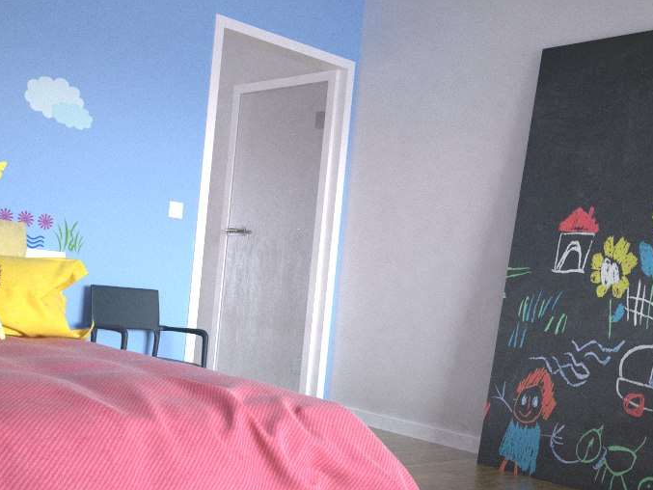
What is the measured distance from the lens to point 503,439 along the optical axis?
3.97 metres

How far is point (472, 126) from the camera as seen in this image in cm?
458

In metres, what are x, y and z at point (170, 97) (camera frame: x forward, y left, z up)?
(4.33, 0.79, 0.74)

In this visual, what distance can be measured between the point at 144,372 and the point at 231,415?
0.36 metres

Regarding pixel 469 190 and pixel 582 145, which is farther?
pixel 469 190

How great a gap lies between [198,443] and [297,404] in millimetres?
401

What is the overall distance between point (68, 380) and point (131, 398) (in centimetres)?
25

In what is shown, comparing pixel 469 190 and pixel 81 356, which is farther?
pixel 469 190

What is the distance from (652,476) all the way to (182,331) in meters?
2.18

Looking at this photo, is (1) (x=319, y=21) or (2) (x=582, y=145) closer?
(2) (x=582, y=145)

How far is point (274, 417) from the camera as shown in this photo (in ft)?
6.89

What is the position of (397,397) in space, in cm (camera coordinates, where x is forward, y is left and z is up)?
(473, -40, -85)

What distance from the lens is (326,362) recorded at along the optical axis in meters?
5.12

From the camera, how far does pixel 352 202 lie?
516 centimetres

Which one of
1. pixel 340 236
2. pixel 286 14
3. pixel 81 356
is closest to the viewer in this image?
pixel 81 356

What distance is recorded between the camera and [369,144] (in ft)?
16.8

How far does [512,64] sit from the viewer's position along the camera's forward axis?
175 inches

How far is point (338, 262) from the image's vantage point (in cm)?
517

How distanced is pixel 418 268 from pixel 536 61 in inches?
48.0

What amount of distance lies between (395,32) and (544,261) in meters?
1.77

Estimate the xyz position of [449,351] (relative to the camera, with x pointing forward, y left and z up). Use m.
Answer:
(4.51, -0.65, -0.56)

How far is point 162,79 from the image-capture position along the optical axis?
4.30 meters

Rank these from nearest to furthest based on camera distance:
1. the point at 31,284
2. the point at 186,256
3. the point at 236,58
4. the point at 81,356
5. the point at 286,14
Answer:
the point at 81,356, the point at 31,284, the point at 186,256, the point at 286,14, the point at 236,58
